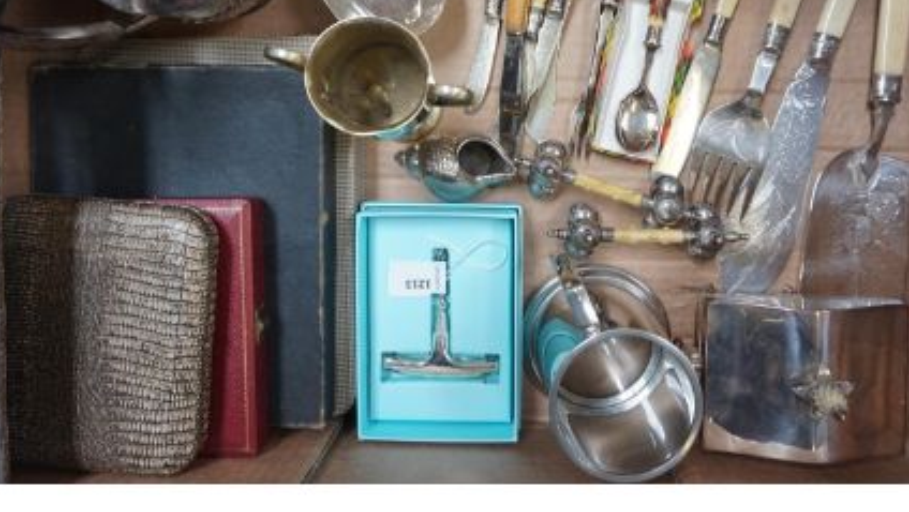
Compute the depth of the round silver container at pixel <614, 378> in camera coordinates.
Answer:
53.3 cm
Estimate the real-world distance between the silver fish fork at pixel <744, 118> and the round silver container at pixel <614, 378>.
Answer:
20.2 cm
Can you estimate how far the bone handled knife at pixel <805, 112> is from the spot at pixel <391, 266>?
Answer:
30.9 cm
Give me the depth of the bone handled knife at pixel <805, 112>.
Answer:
58.1 cm
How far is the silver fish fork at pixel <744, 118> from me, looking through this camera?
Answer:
57.8 cm
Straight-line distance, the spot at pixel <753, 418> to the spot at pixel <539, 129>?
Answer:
23.6 cm
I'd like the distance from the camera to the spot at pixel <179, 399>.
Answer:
49.2 cm
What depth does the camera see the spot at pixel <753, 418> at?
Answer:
52.3 cm
